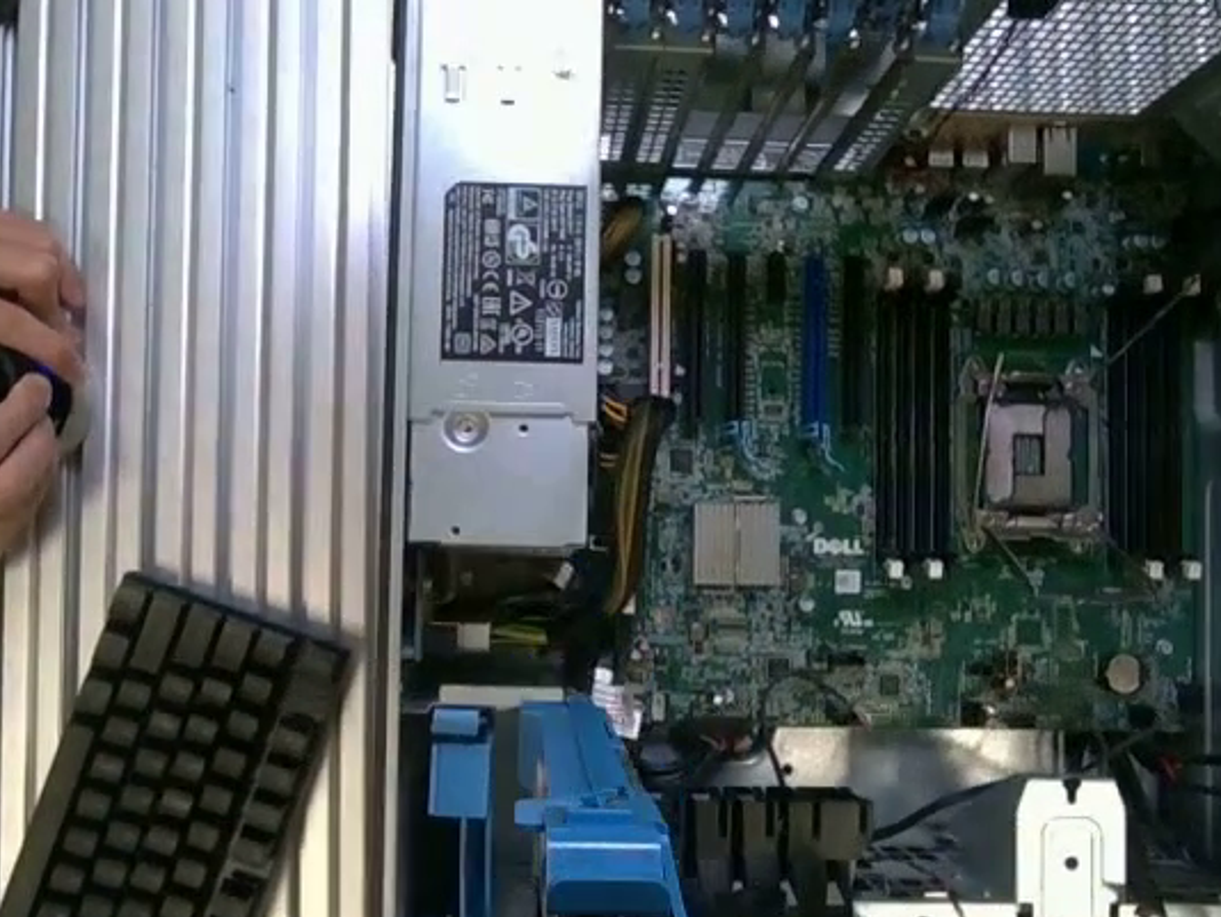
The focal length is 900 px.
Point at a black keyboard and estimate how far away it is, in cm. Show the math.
Position in the image: (145, 824)
Endpoints: (30, 829), (256, 916)
Apparent size = √((256 − 30)² + (916 − 829)²) = 242 px
Physical size ≈ 11.8 cm
Distance from the camera = focal length × physical size / apparent size = 900 × 11.8 / 242 = 43.9 cm
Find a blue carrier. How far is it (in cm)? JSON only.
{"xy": [597, 881], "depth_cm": 12.3}
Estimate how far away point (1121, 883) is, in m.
0.380
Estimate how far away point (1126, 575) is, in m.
0.468
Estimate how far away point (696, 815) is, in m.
0.393
